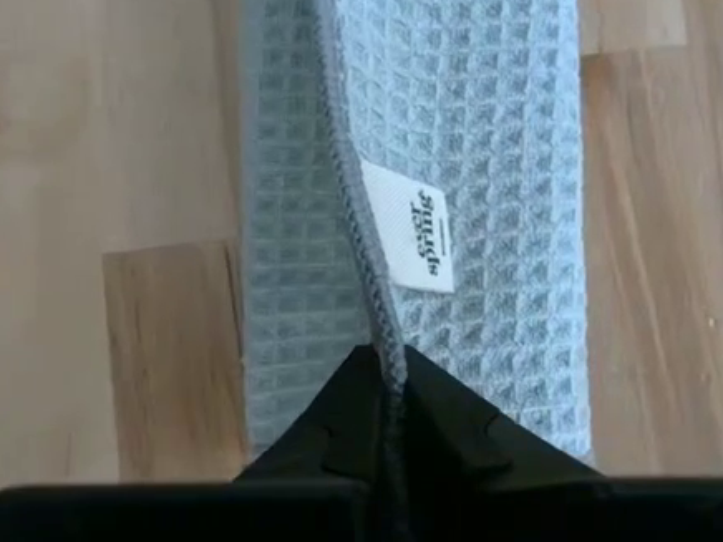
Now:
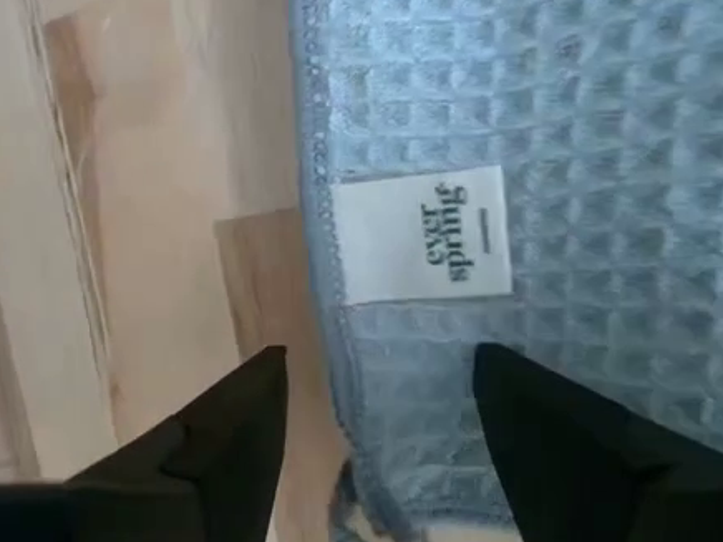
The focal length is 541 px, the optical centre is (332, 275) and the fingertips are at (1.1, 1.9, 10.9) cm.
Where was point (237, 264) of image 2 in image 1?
[122, 292]
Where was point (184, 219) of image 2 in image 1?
[70, 252]
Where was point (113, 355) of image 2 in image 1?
out of view
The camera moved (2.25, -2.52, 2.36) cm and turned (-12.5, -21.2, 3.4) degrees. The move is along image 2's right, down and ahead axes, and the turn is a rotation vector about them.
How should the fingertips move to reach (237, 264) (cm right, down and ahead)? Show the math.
Match in image 1: (122, 292)
Lens distortion: small
With the camera's turn undone = (122, 292) rotated by (12.5, 21.2, -3.4) degrees = (329, 180)
Parallax in x = 329 - 237 = 92 px
Pixels from centre = 329 - 332 = -3 px
Depth = (focal length * move right - pixels from centre * move ahead) / parallax = (541 * 2.25 - (-3) * 2.36) / 92 = (1217.25 - (-7.08)) / 92 = 1224.33 / 92 = 13.3 cm
Right of the camera = (x - centre x) * depth / focal length = (237 - 332) * 13.3 / 541 = -2.3 cm
Down from the camera = (y - centre y) * depth / focal length = (264 - 275) * 13.3 / 541 = -0.3 cm
From the fingertips = (right, down, depth) - fingertips = (-2.3, -0.3, 13.3) - (1.1, 1.9, 10.9) = (-3.4, -2.2, 2.4) cm
If I closed now, would that point be between the fingertips? no
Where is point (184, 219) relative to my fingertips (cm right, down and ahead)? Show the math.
Match in image 1: (70, 252)
Lens distortion: small
With the camera's turn undone = (70, 252) rotated by (12.5, 21.2, -3.4) degrees = (280, 147)
Parallax in x = 280 - 184 = 96 px
Pixels from centre = 280 - 332 = -52 px
Depth = (focal length * move right - pixels from centre * move ahead) / parallax = (541 * 2.25 - (-52) * 2.36) / 96 = (1217.25 - (-122.72)) / 96 = 1339.97 / 96 = 14.0 cm
Right of the camera = (x - centre x) * depth / focal length = (184 - 332) * 14.0 / 541 = -3.8 cm
Down from the camera = (y - centre y) * depth / focal length = (219 - 275) * 14.0 / 541 = -1.4 cm
From the fingertips = (right, down, depth) - fingertips = (-3.8, -1.4, 14.0) - (1.1, 1.9, 10.9) = (-4.9, -3.3, 3.1) cm
If I closed now, would that point be between the fingertips? no
